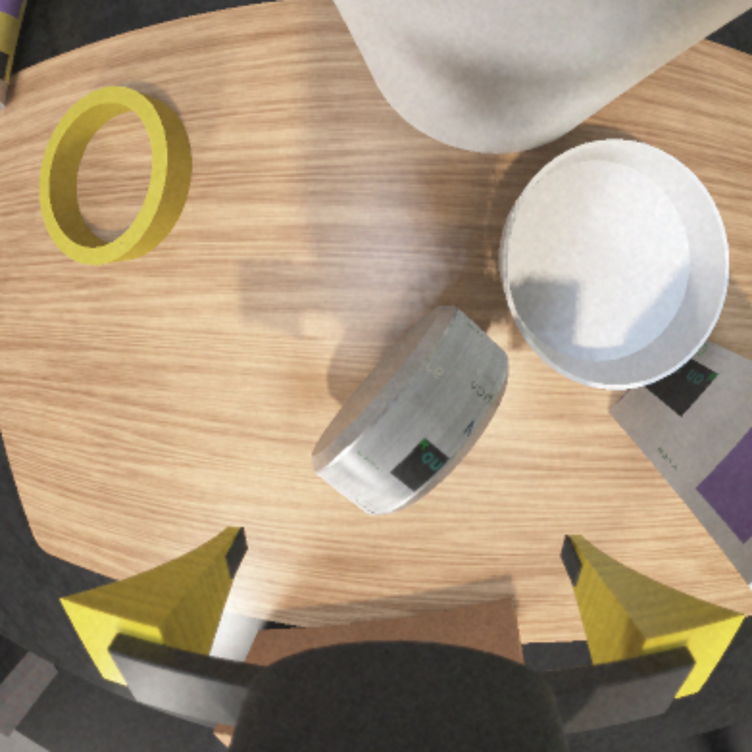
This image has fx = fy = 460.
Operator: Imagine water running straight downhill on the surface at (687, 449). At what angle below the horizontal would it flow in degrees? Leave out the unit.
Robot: 90
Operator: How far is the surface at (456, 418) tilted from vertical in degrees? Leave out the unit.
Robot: 61
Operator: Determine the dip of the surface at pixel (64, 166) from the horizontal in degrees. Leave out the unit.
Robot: 90
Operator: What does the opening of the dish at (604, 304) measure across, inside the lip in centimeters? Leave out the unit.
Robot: 9.9
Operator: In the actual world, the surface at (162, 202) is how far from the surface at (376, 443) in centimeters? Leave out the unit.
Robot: 15.3
